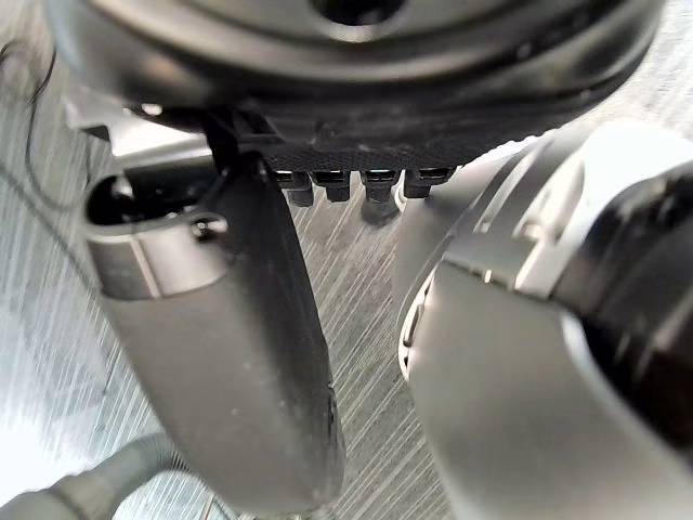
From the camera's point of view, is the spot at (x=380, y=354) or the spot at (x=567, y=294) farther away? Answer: The spot at (x=380, y=354).
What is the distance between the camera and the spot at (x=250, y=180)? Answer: 5.8 centimeters.
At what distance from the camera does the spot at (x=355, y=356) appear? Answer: 72.9 centimeters.
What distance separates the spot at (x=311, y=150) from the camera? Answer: 6.7 centimeters.
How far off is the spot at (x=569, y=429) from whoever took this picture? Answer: 7.1 centimeters.
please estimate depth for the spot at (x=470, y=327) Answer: 10.2 centimeters.
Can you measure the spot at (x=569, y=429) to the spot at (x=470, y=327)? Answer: 3.7 centimeters.
